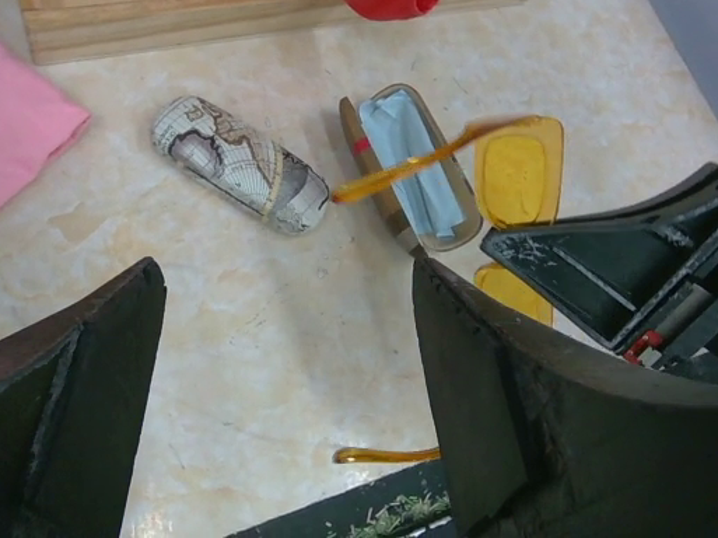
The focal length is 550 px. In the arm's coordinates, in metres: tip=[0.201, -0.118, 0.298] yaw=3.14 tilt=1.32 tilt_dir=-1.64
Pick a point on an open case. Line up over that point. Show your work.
Open case: at (352, 132)
Going straight down, the gripper lands at: (188, 388)
Offset right in the picture: about 0.116 m
Offset up in the picture: about 0.205 m
Picture right, in the arm's axes = (cos(yaw), sin(yaw)) = (cos(3.14), sin(3.14)) = (-1.000, 0.002)
Picture up, in the arm's axes = (-sin(yaw), cos(yaw)) = (-0.002, -1.000)
Move = offset right * picture right + offset up * picture up = 0.116 * (-1.000, 0.002) + 0.205 * (-0.002, -1.000) = (-0.116, -0.205) m
New position = tip + move = (0.201, -0.118) + (-0.116, -0.205) = (0.085, -0.323) m
Distance to move = sqrt((-0.116)^2 + (-0.205)^2) = 0.236 m
Already lined up (within 0.02 m)? 0.236 >= 0.02, so no
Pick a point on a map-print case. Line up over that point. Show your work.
Map-print case: at (240, 163)
Going straight down, the gripper lands at: (188, 388)
Offset right in the picture: about 0.024 m
Offset up in the picture: about 0.167 m
Picture right, in the arm's axes = (cos(yaw), sin(yaw)) = (cos(3.14), sin(3.14)) = (-1.000, 0.002)
Picture up, in the arm's axes = (-sin(yaw), cos(yaw)) = (-0.002, -1.000)
Move = offset right * picture right + offset up * picture up = 0.024 * (-1.000, 0.002) + 0.167 * (-0.002, -1.000) = (-0.024, -0.167) m
New position = tip + move = (0.201, -0.118) + (-0.024, -0.167) = (0.177, -0.285) m
Distance to move = sqrt((-0.024)^2 + (-0.167)^2) = 0.169 m
Already lined up (within 0.02 m)? 0.169 >= 0.02, so no
